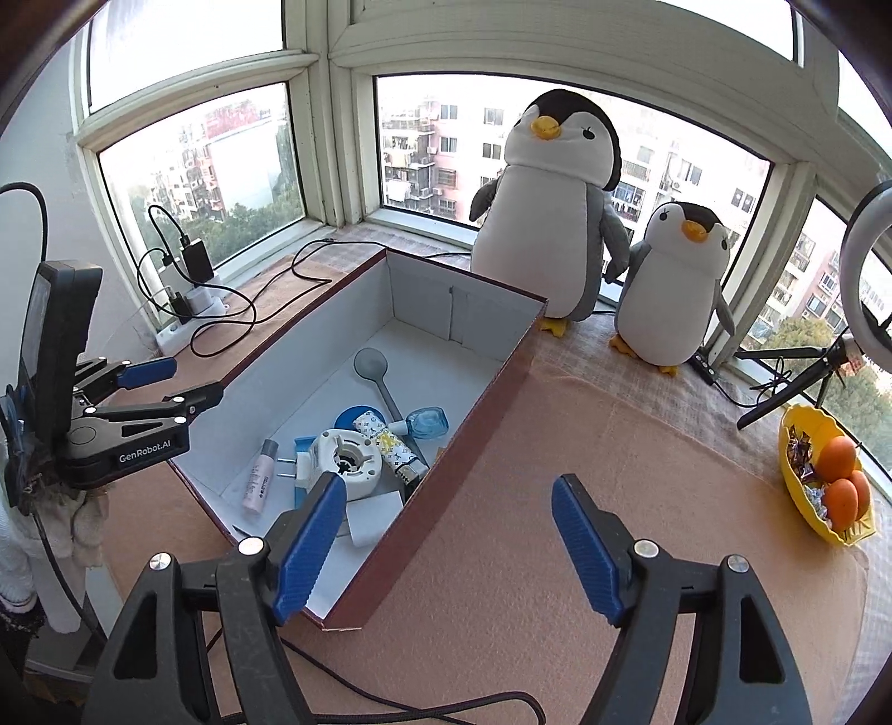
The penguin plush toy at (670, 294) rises 20.2 centimetres from the tabletop.
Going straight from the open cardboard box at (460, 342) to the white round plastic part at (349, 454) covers 19.5 centimetres.
